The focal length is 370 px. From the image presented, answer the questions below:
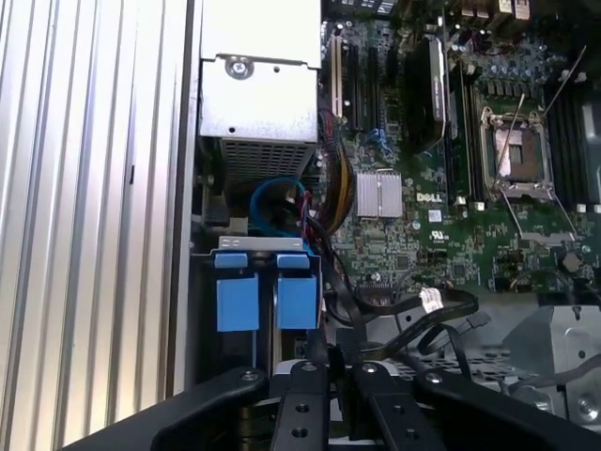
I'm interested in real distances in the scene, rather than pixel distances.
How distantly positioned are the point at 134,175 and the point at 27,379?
0.643 feet

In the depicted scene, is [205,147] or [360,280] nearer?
[205,147]

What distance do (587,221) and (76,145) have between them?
51.7 cm

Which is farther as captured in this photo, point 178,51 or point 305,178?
point 178,51

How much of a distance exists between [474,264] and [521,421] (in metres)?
0.301

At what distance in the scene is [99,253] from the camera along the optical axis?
13.12 inches

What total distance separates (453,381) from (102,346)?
0.314 m

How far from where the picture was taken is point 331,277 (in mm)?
239

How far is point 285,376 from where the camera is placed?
11.5 cm

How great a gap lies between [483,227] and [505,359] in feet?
0.407

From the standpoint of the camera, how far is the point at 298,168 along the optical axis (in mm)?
242

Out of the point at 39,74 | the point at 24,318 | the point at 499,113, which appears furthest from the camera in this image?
the point at 499,113

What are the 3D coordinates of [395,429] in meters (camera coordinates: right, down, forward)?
(0.021, 0.043, 0.080)

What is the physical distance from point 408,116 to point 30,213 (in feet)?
1.165

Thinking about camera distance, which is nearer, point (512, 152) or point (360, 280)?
point (360, 280)

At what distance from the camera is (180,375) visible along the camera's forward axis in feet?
0.558

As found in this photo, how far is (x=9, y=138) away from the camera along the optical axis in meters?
0.334

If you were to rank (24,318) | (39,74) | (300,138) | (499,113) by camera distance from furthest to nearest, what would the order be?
1. (499,113)
2. (39,74)
3. (24,318)
4. (300,138)

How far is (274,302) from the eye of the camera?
195 millimetres

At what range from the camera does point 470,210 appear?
36.7cm

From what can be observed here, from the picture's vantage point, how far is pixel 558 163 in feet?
1.267

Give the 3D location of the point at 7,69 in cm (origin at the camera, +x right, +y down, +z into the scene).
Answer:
(-27.3, -15.0, 34.2)

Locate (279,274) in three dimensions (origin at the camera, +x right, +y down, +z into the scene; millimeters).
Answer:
(-12, 24, 198)
